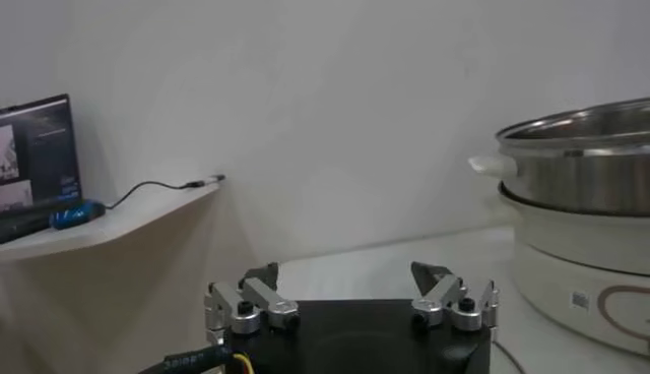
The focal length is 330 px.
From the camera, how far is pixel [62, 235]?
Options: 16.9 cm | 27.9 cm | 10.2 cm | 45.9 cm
45.9 cm
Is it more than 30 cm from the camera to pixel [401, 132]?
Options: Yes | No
Yes
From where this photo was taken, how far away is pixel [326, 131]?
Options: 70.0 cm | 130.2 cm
70.0 cm
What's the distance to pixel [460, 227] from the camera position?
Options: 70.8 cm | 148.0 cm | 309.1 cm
70.8 cm
